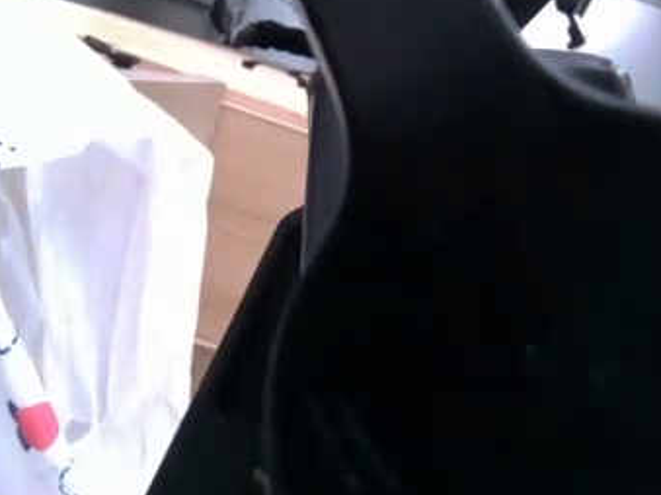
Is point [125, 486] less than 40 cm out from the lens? nope
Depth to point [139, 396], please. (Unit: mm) It's 483 mm away.
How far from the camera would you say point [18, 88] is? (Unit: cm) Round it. 27 cm from the camera.
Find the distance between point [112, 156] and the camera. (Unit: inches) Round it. It's about 16 in away.
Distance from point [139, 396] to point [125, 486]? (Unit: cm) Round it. My estimate is 7 cm.
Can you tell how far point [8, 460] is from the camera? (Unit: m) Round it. Somewhere near 0.30 m.
